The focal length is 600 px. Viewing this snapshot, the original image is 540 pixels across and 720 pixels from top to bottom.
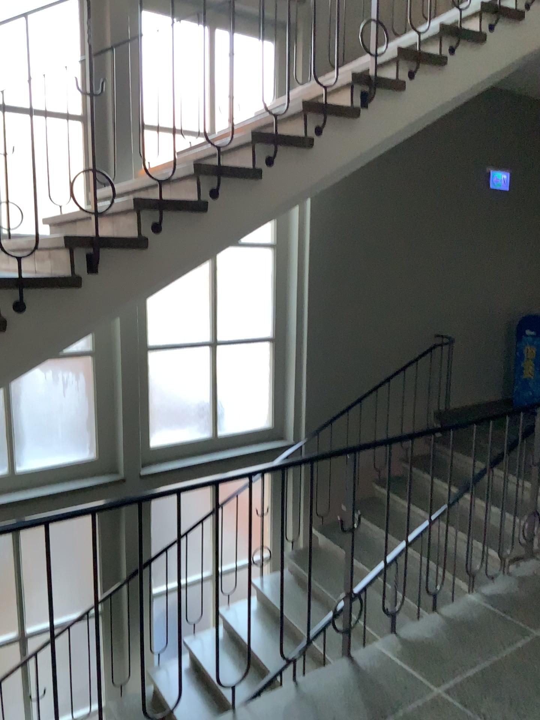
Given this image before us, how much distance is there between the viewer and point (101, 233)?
2824mm

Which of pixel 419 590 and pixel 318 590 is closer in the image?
pixel 419 590

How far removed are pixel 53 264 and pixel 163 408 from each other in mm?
2683

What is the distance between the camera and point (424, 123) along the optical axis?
11.2 ft

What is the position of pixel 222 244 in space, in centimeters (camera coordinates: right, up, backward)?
(-22, 51, -287)

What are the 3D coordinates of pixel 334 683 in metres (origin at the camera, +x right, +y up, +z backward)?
(0.27, -1.35, -2.44)

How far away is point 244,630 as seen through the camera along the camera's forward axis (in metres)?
4.68

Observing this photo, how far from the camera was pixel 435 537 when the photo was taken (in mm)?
4129

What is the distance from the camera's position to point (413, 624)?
2816 millimetres

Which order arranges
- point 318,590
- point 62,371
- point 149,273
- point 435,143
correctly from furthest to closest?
point 318,590
point 62,371
point 435,143
point 149,273

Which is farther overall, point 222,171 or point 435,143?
point 435,143

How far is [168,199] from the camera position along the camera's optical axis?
280cm

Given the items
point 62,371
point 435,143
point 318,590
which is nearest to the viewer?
point 435,143

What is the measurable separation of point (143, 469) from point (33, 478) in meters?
0.86

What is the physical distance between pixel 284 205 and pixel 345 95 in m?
0.64

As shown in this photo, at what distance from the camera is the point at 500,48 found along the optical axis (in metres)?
3.51

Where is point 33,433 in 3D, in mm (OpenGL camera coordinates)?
(-1711, -590, -4359)

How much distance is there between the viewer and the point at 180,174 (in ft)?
9.10

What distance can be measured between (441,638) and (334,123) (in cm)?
253

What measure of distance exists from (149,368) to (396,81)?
2807 millimetres

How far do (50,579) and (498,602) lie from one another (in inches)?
118

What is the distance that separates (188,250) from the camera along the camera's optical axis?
2744 mm
